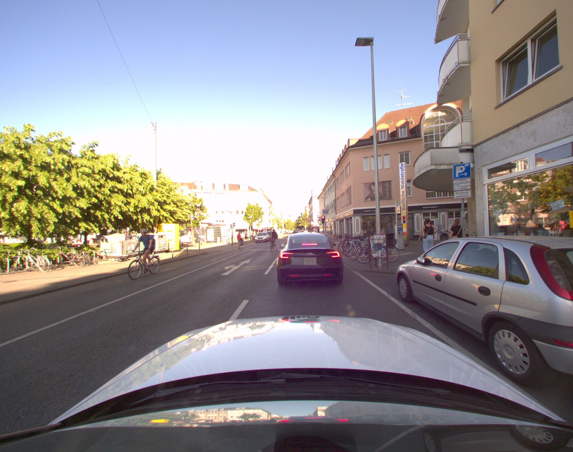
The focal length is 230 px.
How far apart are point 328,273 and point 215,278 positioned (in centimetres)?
400

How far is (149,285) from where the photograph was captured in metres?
7.40

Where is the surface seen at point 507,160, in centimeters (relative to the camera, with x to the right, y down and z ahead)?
(703, -206, 693)

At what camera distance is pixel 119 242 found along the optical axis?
48.3 feet

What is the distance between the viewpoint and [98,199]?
567 inches

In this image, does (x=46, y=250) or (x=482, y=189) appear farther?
(x=46, y=250)

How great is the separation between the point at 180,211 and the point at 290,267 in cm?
1886

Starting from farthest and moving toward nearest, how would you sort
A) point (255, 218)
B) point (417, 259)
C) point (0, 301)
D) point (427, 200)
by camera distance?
point (255, 218), point (427, 200), point (0, 301), point (417, 259)

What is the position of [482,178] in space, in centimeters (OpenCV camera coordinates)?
(706, -170, 789)

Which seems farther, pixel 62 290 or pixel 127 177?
pixel 127 177

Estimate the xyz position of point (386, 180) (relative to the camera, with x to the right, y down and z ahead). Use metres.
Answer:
(11.47, -5.14, 25.52)

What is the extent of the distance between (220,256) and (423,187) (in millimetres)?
13367

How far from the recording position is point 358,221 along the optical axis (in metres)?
26.7

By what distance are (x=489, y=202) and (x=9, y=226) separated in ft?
63.6

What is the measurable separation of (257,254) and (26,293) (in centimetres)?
981

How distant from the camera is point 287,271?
5820 mm

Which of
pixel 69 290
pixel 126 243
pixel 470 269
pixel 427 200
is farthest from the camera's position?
pixel 427 200

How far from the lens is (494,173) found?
25.6 ft

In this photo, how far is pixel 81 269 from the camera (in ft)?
37.8

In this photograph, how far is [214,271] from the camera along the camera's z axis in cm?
914

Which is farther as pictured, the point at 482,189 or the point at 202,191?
the point at 202,191

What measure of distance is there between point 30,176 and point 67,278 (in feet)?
16.9

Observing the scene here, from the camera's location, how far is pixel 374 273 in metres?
7.58
